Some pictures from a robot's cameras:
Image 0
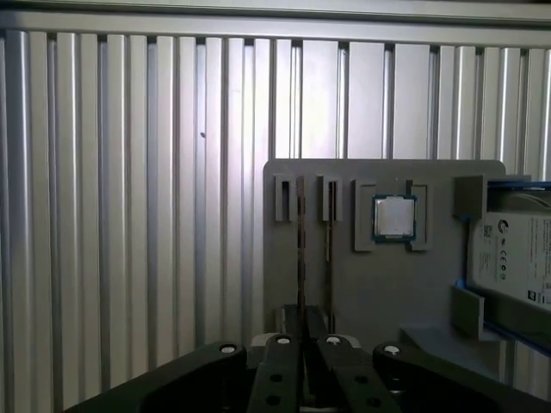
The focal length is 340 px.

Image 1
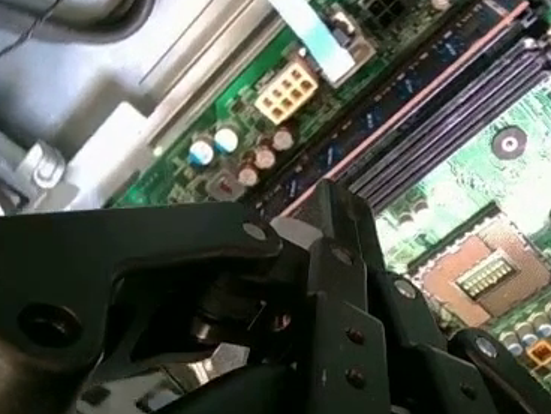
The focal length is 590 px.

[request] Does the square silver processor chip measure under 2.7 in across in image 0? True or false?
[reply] true
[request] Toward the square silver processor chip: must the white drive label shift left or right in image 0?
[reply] left
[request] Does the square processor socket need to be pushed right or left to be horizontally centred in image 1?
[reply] left
